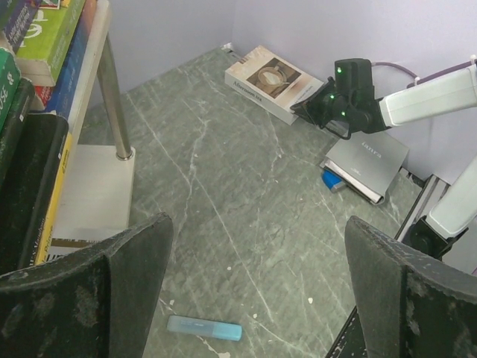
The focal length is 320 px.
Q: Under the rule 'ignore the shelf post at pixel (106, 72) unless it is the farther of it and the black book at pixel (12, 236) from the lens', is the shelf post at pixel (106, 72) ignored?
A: no
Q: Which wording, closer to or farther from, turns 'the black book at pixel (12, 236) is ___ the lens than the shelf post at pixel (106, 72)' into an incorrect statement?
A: farther from
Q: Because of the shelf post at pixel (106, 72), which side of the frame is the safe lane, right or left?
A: right
